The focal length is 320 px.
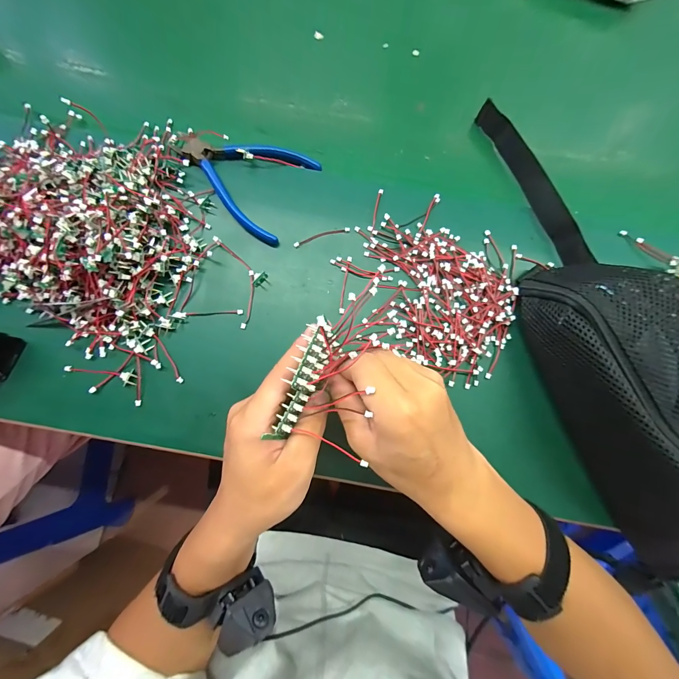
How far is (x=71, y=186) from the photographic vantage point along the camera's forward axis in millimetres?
274

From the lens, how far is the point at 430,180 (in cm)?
33.8

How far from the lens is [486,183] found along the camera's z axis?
336mm

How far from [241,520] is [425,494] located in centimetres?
11.7

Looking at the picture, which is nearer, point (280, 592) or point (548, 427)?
point (548, 427)

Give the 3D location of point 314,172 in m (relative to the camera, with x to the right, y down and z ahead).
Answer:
(-0.026, -0.177, 0.339)

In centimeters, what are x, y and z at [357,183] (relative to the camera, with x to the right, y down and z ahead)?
(1.9, -16.3, 33.5)

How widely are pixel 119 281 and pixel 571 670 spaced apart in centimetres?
46.1

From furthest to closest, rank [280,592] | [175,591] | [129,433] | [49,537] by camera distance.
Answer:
[49,537], [280,592], [129,433], [175,591]

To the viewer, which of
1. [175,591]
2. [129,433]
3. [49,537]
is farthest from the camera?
[49,537]

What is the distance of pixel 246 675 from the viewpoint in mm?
258

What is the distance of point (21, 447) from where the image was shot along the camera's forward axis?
43.8 centimetres

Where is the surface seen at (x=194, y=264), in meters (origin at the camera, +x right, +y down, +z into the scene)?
(-0.139, -0.072, 0.307)

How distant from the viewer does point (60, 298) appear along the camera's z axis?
0.968 feet

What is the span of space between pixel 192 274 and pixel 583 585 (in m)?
0.389

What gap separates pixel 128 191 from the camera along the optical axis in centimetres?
29.1

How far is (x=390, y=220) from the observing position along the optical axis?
320 mm

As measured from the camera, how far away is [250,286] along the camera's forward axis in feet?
1.021

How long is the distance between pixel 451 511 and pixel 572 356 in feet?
0.536

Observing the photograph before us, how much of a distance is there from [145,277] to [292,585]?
38.3cm

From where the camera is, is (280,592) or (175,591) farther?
(280,592)

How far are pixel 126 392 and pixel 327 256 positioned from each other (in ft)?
0.736

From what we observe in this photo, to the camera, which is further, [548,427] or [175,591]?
[548,427]
